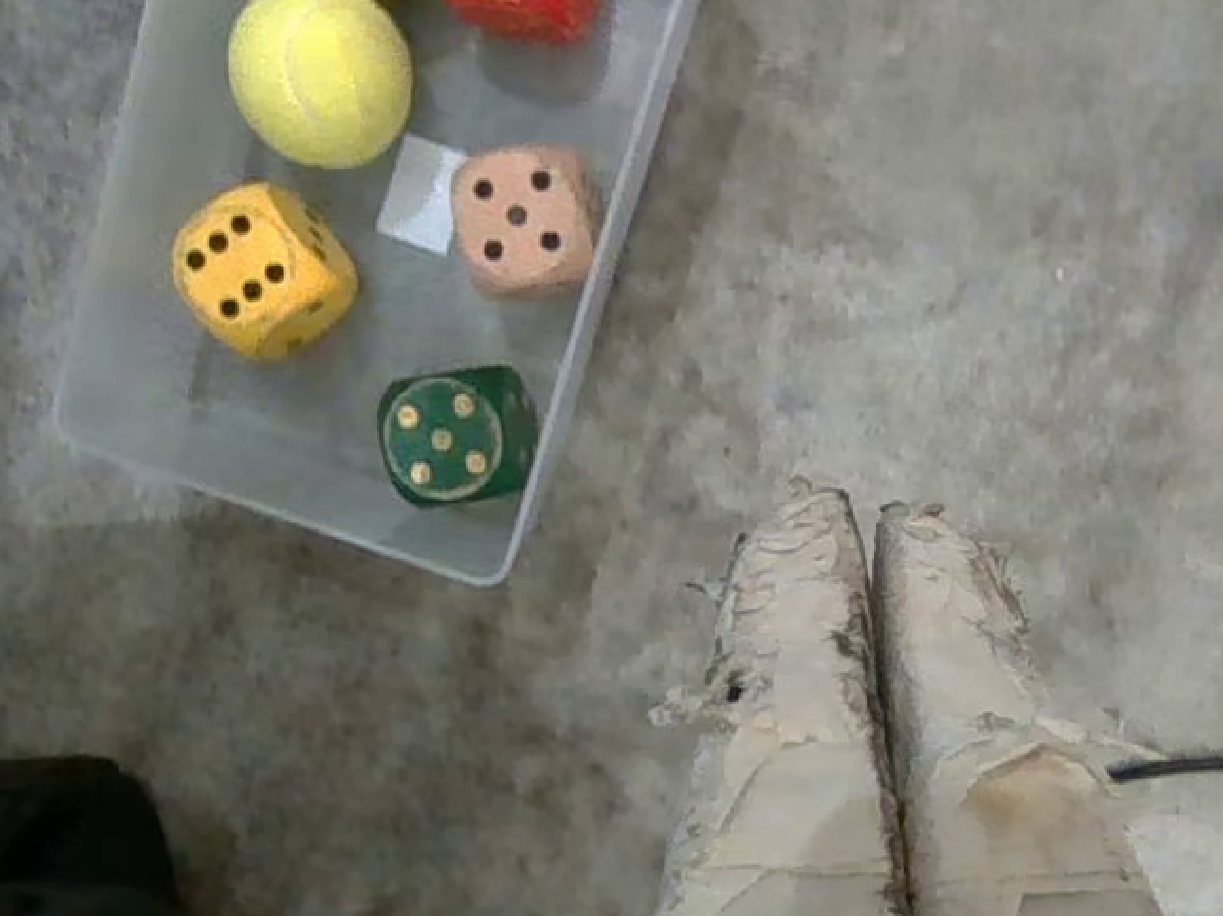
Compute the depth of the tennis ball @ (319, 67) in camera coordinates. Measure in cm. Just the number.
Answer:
44
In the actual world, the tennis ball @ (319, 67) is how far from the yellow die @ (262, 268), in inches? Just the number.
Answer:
3
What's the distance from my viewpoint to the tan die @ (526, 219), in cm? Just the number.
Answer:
46
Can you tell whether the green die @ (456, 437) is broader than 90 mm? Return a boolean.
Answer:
false
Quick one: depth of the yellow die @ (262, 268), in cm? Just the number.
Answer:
46
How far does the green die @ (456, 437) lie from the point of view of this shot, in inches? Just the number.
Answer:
18
